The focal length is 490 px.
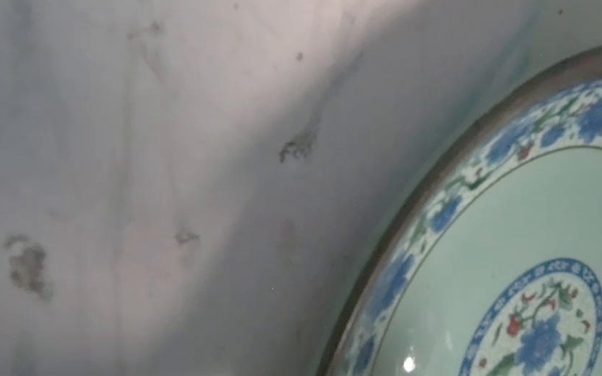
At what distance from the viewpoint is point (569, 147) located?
10.1cm

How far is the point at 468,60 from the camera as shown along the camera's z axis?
0.304 ft

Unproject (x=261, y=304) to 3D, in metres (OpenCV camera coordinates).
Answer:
(-0.006, 0.020, 0.087)

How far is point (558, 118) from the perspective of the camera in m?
0.094

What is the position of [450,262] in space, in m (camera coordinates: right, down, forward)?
(0.031, 0.015, 0.097)

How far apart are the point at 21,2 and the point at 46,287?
1.36 inches

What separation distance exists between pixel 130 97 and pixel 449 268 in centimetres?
6.5

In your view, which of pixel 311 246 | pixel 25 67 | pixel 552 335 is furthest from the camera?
pixel 552 335

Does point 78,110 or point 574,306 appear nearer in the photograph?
point 78,110

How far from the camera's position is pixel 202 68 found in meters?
0.075

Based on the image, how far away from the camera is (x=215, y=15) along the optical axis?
0.245ft

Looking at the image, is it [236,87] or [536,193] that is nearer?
[236,87]

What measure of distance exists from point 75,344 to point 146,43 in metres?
0.042

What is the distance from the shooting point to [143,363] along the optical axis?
81mm

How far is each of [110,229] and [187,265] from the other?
1.2cm

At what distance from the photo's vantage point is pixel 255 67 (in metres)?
0.078

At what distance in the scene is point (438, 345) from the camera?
10.1 cm

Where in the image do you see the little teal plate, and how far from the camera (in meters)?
[526,342], 0.114 meters
